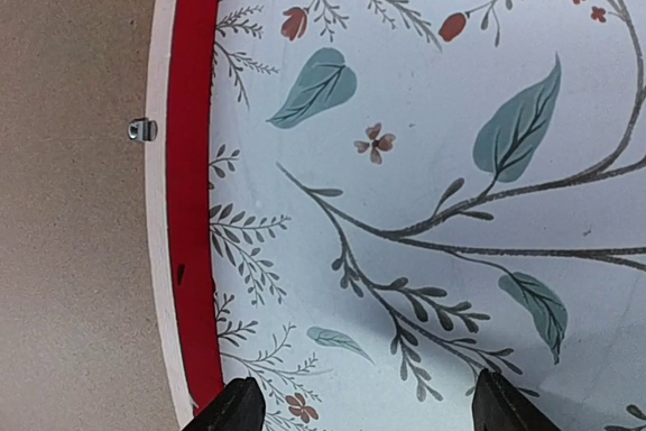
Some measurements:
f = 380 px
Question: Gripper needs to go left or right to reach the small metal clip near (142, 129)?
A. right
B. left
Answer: B

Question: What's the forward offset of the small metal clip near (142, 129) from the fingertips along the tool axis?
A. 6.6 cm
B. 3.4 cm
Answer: A

